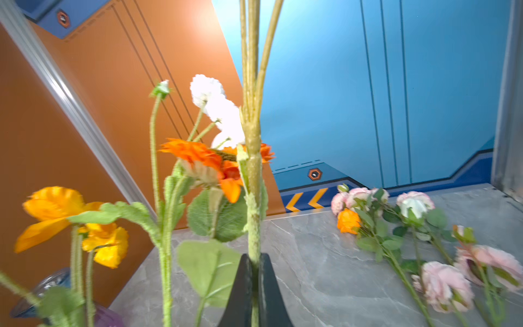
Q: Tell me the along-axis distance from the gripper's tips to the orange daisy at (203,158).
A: 2.0in.
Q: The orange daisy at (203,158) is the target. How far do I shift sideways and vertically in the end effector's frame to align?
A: Left 1.3in, then up 1.2in.
